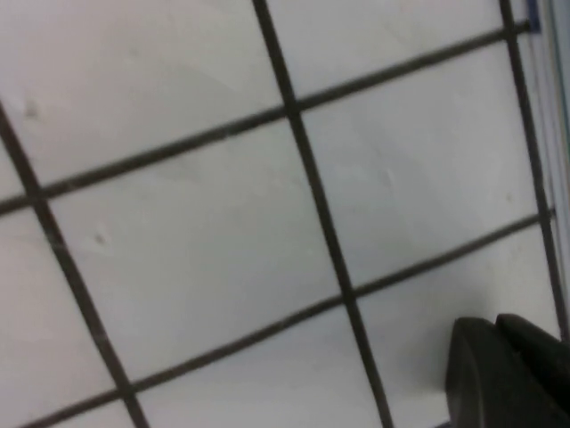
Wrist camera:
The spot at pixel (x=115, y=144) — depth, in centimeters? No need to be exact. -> approximately 25cm
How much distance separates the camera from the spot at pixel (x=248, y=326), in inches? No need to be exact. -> approximately 11in
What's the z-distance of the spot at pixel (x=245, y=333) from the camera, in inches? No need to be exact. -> approximately 11in
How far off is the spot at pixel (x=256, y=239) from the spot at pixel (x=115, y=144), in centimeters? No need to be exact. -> approximately 8cm
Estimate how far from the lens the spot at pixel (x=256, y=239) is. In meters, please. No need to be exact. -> approximately 0.27m
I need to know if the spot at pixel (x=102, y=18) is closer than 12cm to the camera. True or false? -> false
